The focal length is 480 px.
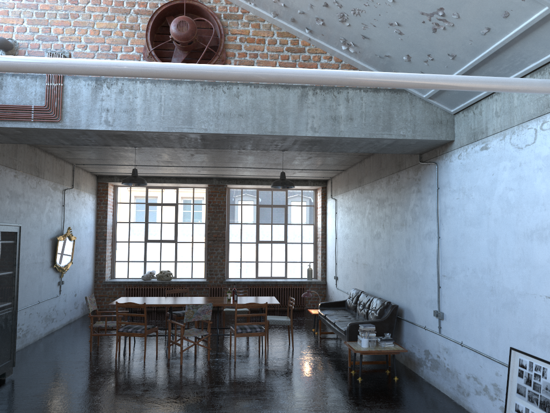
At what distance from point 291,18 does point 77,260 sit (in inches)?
354

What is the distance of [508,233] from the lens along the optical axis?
510 cm

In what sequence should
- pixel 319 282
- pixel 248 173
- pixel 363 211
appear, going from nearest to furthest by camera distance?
pixel 363 211 < pixel 248 173 < pixel 319 282

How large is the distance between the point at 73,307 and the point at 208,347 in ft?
17.8

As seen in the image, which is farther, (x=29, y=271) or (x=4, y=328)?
(x=29, y=271)

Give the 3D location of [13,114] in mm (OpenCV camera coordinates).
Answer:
(-3171, -1118, 5781)

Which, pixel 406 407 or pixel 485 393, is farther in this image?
pixel 406 407

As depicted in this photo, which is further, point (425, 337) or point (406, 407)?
point (425, 337)

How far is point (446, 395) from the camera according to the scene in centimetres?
645

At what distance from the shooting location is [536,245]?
463 cm

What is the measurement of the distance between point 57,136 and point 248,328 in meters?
4.43

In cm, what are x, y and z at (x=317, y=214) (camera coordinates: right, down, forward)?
(136, 27, 1518)

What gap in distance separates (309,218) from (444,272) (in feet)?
29.1

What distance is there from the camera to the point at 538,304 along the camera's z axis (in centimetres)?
459

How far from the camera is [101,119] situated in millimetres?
5905

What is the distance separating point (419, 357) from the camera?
739 cm

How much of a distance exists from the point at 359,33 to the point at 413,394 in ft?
15.6

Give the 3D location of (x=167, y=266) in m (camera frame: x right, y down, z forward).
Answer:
(-3.34, 1.88, 14.78)

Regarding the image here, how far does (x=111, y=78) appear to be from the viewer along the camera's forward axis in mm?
5950

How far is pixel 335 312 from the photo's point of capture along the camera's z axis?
9.78 m

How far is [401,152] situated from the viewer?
725cm

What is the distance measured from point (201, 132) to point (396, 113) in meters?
2.56

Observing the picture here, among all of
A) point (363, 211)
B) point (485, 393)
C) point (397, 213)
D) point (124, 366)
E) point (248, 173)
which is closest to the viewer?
point (485, 393)
